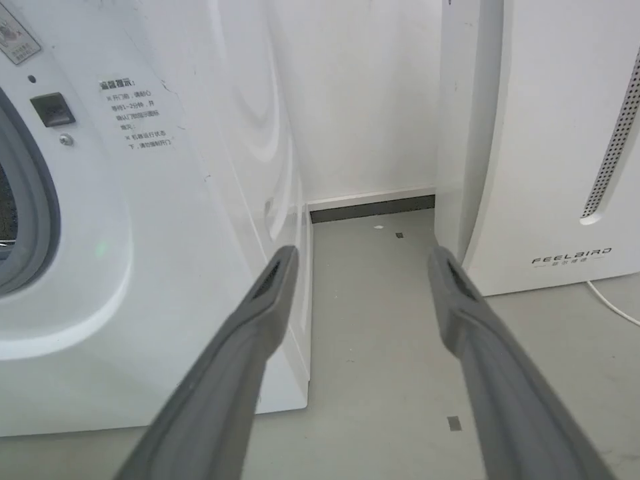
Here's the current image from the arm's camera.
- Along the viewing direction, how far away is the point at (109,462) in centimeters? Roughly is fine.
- 53 cm
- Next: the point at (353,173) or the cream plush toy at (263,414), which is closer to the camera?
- not found
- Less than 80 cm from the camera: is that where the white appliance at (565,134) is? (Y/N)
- Y
